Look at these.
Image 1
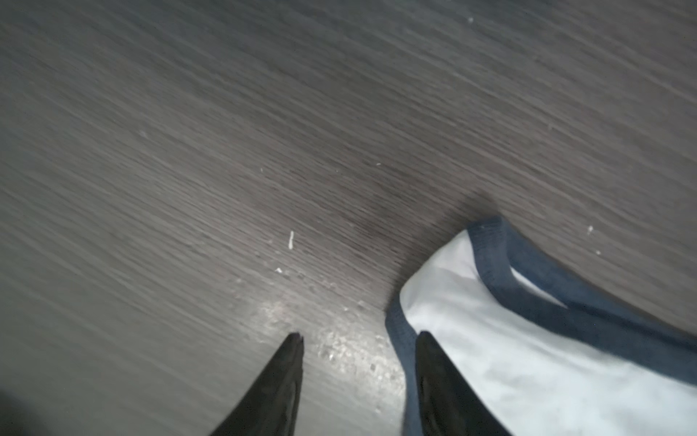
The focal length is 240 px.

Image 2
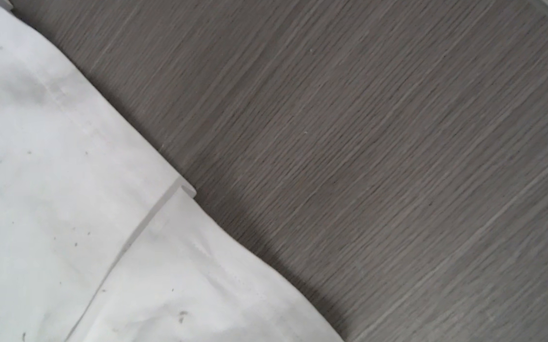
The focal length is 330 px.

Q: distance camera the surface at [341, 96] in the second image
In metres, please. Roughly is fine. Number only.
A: 0.18
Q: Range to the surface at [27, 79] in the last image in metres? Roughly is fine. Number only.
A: 0.22
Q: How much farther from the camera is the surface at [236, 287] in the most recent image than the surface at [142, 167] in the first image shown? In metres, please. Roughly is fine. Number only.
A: 0.04
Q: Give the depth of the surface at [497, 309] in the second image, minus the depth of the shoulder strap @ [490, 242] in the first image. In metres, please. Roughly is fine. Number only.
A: 0.03
